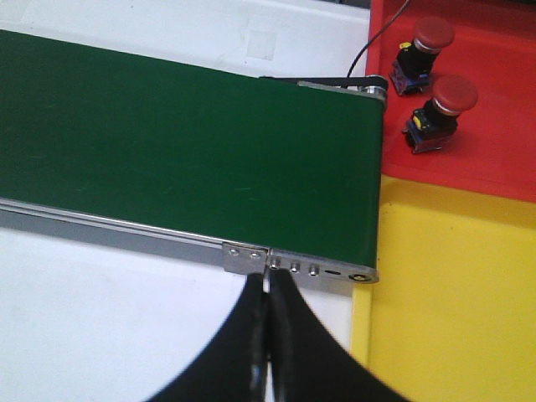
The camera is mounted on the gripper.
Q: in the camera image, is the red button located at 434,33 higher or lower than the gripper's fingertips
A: Higher.
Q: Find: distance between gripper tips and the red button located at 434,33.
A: About 35.8 centimeters.
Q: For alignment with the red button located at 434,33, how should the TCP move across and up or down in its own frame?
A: 15.1 centimeters to the right, then 7.3 centimeters up.
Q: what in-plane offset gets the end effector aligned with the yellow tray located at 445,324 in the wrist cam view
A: 14.5 centimeters to the right, then 15.3 centimeters down.
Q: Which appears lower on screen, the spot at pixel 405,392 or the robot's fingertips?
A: The spot at pixel 405,392.
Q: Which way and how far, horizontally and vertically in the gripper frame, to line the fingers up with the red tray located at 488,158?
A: 22.0 centimeters to the right, then 4.6 centimeters down.
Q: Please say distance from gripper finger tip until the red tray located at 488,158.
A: About 38.2 centimeters.
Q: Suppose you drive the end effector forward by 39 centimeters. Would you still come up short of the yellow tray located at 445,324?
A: No.
